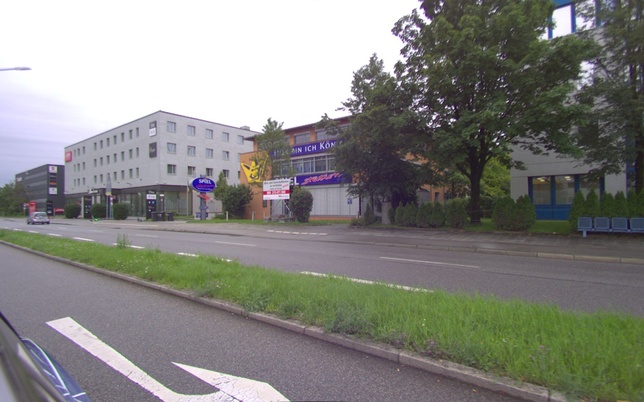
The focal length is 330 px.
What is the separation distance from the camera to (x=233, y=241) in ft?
57.6

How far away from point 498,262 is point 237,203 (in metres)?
30.8

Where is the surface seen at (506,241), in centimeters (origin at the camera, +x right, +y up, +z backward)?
(770, -166, -1359)

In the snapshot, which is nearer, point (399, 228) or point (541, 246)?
point (541, 246)

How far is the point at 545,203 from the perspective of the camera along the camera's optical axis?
2218 centimetres

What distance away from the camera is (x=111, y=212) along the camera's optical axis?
46757mm

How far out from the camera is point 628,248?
11034mm

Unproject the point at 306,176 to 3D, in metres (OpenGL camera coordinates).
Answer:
(-1.10, 2.31, -34.26)

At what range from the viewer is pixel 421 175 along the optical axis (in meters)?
22.1

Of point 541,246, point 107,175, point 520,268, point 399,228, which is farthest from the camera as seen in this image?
point 107,175

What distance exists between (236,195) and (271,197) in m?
10.8

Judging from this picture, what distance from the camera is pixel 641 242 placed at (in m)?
12.0

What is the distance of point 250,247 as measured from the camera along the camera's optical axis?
13950 mm

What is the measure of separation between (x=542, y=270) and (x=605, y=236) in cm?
787

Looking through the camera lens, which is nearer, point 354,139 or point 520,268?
point 520,268

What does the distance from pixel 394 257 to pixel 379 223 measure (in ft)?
36.7

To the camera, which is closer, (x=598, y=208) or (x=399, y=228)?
(x=598, y=208)

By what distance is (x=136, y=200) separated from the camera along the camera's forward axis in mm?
53308

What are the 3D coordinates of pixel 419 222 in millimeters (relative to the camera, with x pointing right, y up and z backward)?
(5603, -1213, -18374)

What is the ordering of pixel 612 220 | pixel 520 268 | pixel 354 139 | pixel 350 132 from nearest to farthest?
pixel 520 268
pixel 612 220
pixel 350 132
pixel 354 139

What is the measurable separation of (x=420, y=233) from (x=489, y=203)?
998cm

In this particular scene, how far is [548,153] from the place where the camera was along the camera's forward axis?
1775 cm

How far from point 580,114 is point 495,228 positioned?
19.9 feet
